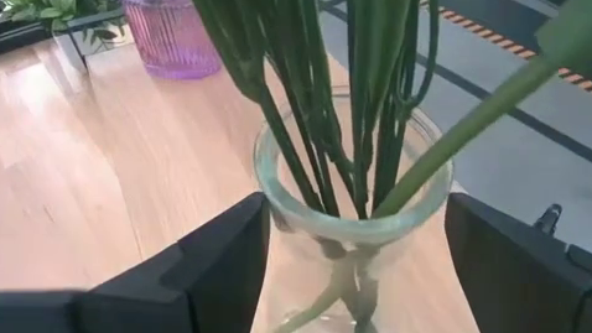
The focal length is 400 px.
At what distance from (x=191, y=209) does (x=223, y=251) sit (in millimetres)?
187

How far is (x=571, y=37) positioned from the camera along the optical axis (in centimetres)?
6.1

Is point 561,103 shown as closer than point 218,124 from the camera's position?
No

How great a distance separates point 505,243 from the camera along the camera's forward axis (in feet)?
0.248

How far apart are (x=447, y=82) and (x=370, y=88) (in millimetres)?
1991

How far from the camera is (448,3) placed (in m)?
2.391

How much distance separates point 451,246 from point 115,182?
430mm

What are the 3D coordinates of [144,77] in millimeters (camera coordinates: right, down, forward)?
(-127, -75, 341)

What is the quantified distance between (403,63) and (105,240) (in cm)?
39.4

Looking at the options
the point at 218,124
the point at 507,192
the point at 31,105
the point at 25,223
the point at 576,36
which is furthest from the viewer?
the point at 507,192

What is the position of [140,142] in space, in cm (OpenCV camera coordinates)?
(-11.0, -1.7, 29.2)

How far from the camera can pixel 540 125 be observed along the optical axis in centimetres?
169.2

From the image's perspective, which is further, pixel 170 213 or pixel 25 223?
pixel 25 223

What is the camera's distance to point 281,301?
21.2cm

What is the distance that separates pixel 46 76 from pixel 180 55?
14.36 inches

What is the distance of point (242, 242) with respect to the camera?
0.084 m

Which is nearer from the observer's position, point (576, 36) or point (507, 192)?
point (576, 36)

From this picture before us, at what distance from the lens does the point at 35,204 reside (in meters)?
0.440

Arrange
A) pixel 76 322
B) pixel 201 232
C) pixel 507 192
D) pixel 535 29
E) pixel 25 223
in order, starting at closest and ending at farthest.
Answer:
pixel 76 322 < pixel 201 232 < pixel 25 223 < pixel 507 192 < pixel 535 29

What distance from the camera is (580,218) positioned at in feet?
4.569

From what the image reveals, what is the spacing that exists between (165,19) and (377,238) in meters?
0.270

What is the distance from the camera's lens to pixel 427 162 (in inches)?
3.58

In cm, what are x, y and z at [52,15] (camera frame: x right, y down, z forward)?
(-28.5, -17.8, 47.7)
